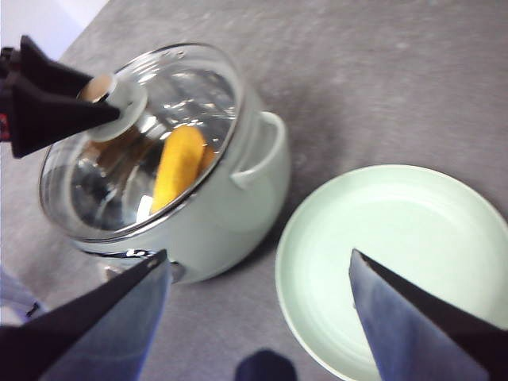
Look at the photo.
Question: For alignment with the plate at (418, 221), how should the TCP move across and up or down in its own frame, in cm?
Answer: 15.1 cm to the right / 7.9 cm down

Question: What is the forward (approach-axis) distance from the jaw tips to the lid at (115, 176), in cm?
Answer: 30.9 cm

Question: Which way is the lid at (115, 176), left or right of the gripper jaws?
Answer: left

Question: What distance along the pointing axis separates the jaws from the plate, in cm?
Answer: 19.1 cm

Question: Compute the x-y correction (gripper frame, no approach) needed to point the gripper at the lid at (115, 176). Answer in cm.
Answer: 18.0 cm to the left / 7.5 cm down

